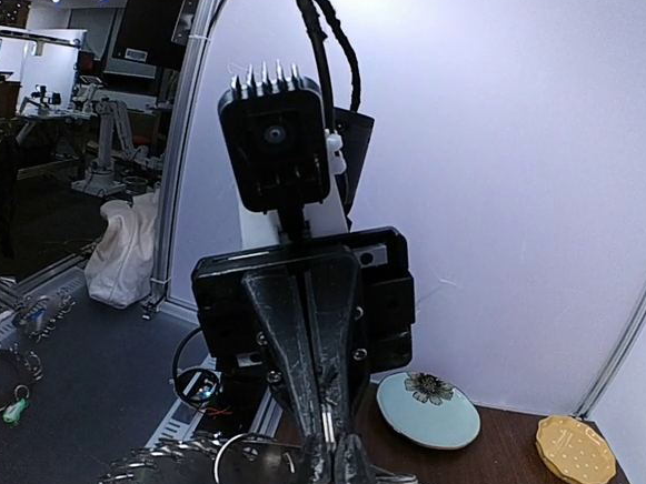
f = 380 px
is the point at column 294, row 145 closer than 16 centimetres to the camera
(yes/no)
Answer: Yes.
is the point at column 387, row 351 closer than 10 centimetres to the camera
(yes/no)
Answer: No.
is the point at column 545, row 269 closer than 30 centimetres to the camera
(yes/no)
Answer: No.
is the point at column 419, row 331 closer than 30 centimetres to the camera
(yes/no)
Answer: No.
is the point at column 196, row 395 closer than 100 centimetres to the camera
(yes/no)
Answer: Yes.
